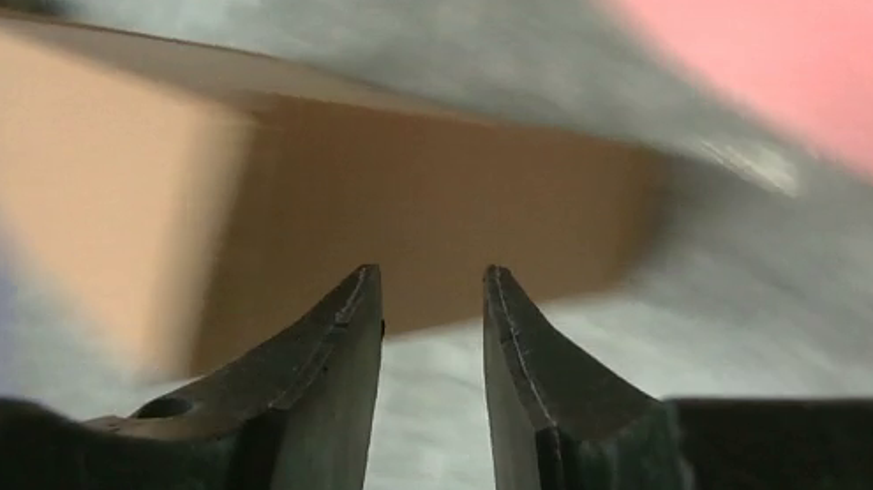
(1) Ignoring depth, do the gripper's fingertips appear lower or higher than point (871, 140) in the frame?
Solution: lower
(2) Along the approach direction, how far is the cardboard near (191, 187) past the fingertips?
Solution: 8 millimeters
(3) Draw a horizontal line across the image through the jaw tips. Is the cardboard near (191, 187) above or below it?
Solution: above
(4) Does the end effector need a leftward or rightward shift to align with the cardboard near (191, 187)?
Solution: left
